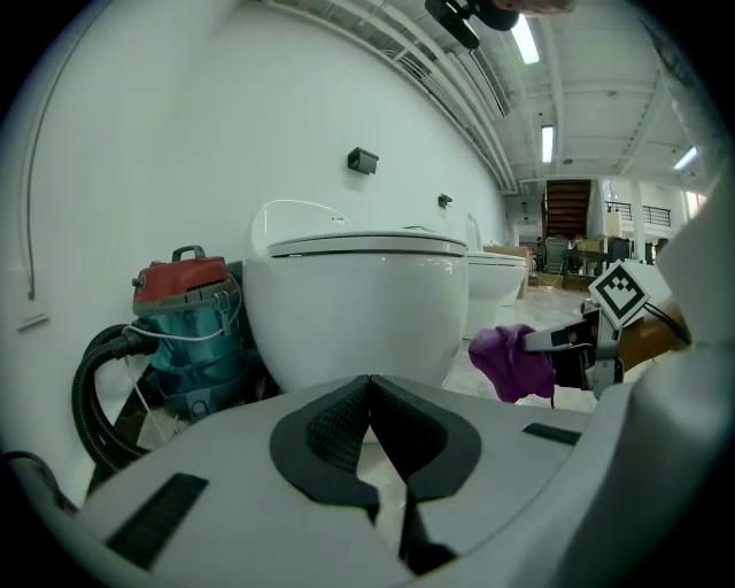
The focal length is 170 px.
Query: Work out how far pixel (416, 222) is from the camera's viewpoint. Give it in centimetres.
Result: 145.6 centimetres
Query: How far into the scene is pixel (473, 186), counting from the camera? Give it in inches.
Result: 92.6 inches
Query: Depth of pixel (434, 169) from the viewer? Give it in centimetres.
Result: 157.9 centimetres
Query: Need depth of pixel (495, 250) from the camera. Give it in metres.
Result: 1.963 metres
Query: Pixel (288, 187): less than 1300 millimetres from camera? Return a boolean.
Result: True
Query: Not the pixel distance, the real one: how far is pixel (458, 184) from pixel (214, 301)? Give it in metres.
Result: 2.731 metres
